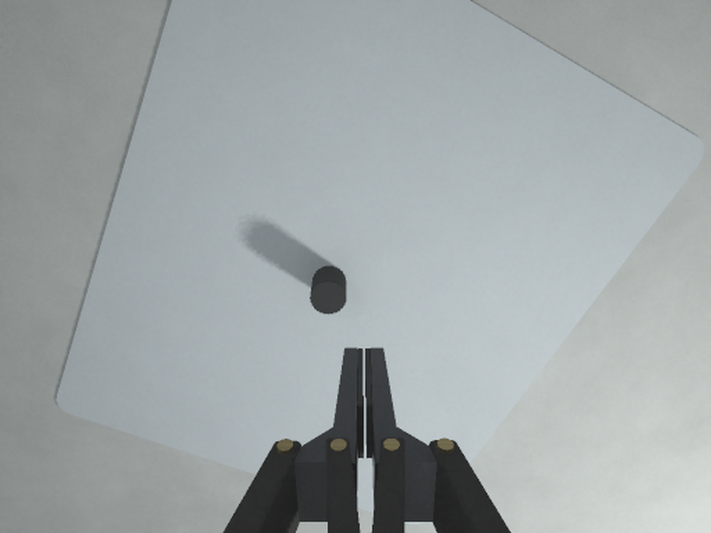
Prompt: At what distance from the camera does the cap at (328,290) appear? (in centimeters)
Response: approximately 25.1 centimeters

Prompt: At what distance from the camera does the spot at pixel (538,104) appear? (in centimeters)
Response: approximately 23.8 centimeters

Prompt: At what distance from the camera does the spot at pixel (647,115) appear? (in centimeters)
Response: approximately 24.2 centimeters

